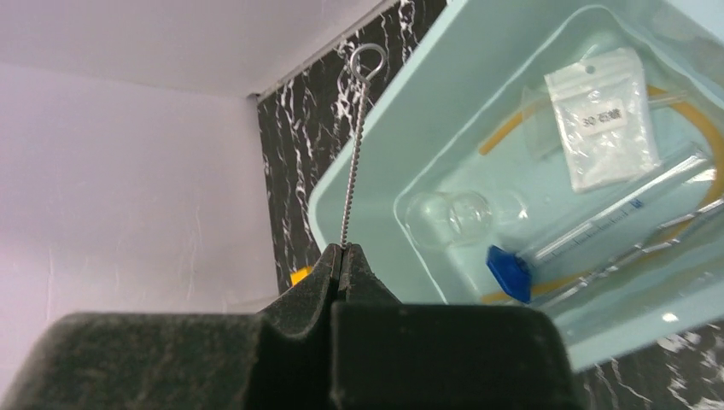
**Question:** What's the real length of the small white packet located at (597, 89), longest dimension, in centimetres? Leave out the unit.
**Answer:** 9.3

